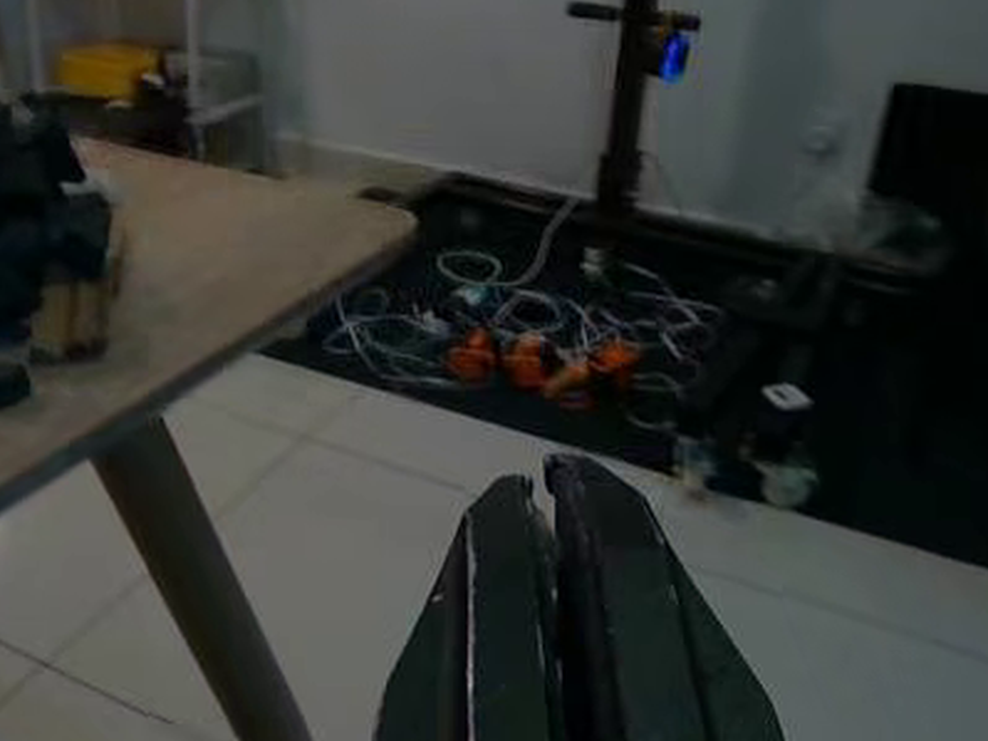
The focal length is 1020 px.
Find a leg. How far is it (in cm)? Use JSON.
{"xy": [144, 472], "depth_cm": 54.2}
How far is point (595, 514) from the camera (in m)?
0.09
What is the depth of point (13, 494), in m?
0.36
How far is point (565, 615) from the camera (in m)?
0.08
